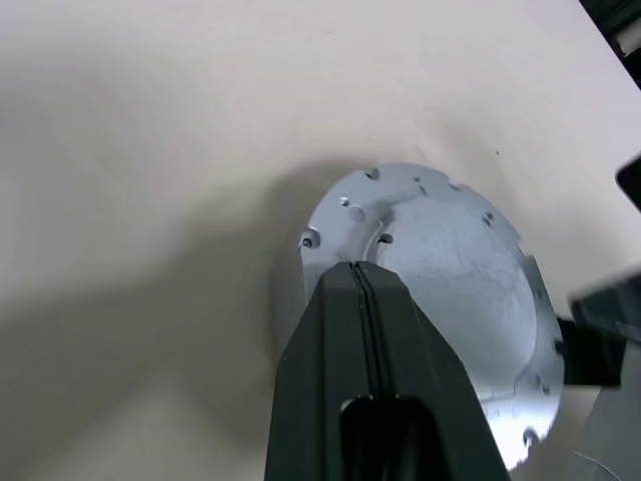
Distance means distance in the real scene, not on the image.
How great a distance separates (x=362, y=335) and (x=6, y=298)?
0.08m

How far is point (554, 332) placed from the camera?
0.418 feet

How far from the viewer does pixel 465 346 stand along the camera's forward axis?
0.368 ft

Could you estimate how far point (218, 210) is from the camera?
12.4 cm

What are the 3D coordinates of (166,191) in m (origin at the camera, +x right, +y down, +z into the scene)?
(-0.046, -0.015, 0.117)

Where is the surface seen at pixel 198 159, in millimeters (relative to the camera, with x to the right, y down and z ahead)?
(-39, -27, 126)

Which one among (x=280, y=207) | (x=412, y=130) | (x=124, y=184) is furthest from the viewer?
(x=412, y=130)

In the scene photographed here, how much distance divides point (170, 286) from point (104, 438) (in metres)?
0.04

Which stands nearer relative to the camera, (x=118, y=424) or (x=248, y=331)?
(x=118, y=424)

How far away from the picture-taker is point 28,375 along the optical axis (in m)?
0.09

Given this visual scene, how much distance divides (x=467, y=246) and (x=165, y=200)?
95mm

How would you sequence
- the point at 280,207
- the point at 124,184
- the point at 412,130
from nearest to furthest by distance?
the point at 124,184
the point at 280,207
the point at 412,130

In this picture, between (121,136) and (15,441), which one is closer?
(15,441)

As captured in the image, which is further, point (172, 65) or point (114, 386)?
point (172, 65)

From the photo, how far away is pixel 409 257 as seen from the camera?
0.12m

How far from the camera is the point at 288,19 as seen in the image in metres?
0.17

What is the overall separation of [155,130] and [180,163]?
1.3 centimetres

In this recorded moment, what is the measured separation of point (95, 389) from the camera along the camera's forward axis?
9.1cm

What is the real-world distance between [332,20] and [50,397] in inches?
7.34

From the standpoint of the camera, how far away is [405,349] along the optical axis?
6.3cm

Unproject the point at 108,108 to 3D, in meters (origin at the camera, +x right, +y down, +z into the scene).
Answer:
(-0.064, -0.040, 0.117)

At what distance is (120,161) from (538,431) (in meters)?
0.14

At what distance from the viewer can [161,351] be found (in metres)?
0.10
